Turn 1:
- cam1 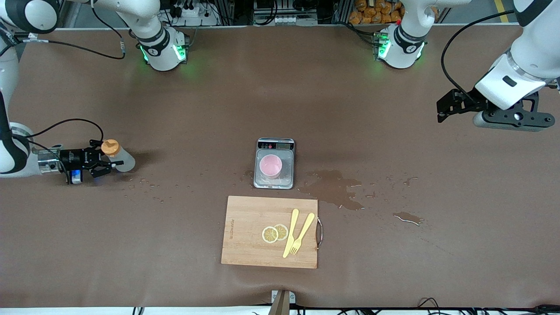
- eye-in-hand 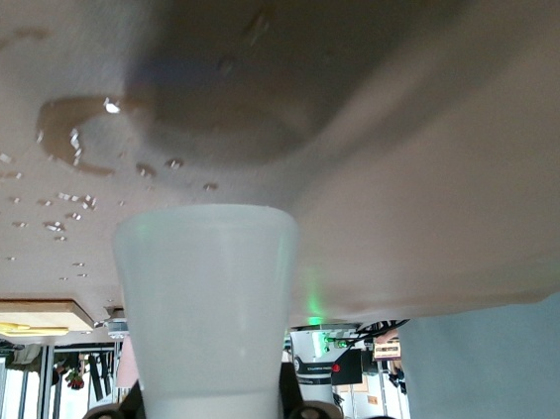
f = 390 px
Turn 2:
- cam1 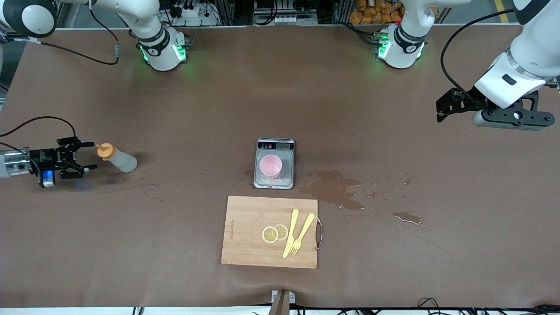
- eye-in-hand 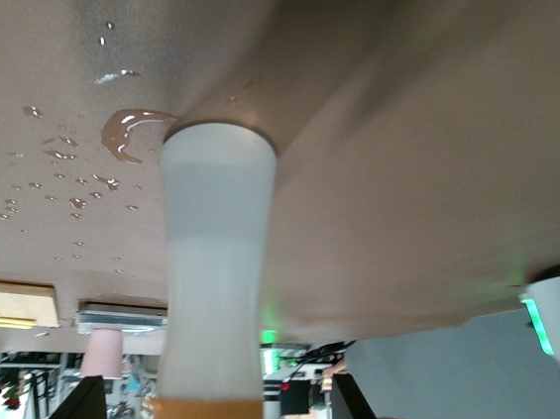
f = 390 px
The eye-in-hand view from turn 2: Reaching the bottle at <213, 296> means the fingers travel zero centimetres to the left, three centimetres up and three centimetres forward.
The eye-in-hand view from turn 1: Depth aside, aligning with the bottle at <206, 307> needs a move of zero centimetres to the left and four centimetres up.
